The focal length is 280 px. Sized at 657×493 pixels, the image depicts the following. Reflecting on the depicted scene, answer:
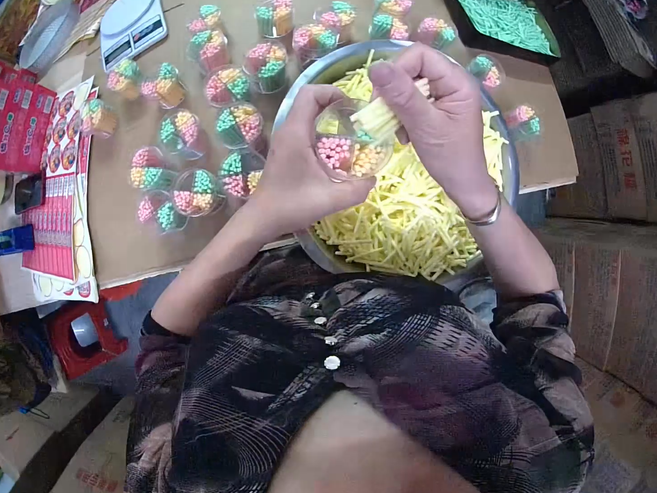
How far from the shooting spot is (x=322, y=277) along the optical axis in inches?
11.49

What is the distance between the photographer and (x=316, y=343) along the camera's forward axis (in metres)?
0.193

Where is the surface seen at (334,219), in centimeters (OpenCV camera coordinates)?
(0.7, -3.1, 32.8)

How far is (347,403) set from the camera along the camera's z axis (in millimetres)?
176

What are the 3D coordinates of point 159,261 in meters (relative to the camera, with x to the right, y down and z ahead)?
(-0.262, 0.023, 0.372)

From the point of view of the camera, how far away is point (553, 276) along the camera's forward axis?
23.6cm

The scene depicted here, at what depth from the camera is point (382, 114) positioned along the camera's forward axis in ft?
0.520

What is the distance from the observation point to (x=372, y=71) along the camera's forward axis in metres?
0.132

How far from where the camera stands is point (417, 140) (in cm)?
15.5

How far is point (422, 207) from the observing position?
30.5 cm

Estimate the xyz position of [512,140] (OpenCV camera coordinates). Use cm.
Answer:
(26.7, -15.3, 31.5)

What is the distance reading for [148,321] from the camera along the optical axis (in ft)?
0.897
